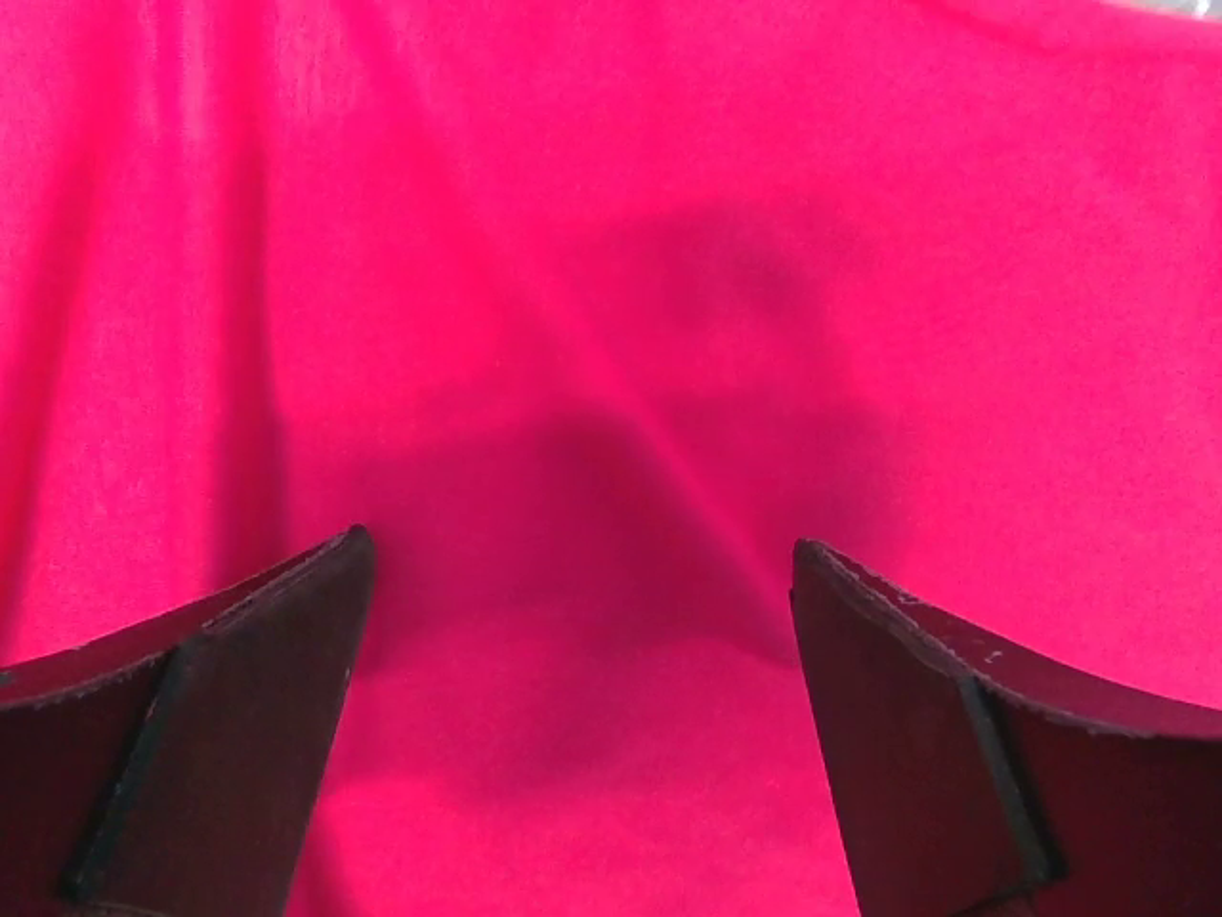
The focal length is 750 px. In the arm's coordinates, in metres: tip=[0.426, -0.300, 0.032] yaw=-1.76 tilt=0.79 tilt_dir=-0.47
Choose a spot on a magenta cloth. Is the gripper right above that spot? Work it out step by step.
Magenta cloth: at (604, 300)
Spot straight below the gripper: (567, 539)
Gap right in the image ≈ 0.007 m
Gap up in the image ≈ 0.049 m
Image right, in the arm's axes = (cos(yaw), sin(yaw)) = (cos(-1.76), sin(-1.76)) = (-0.188, -0.982)
Image up, in the arm's axes = (-sin(yaw), cos(yaw)) = (0.982, -0.188)
Move = gap right * image right + gap up * image up = 0.007 * (-0.188, -0.982) + 0.049 * (0.982, -0.188) = (0.047, -0.016) m
New position = tip + move = (0.426, -0.300) + (0.047, -0.016) = (0.473, -0.316) m
Length of the move = sqrt(0.047^2 + (-0.016)^2) = 0.050 m
Lined up (within 0.02 m)? 0.050 >= 0.02, so no
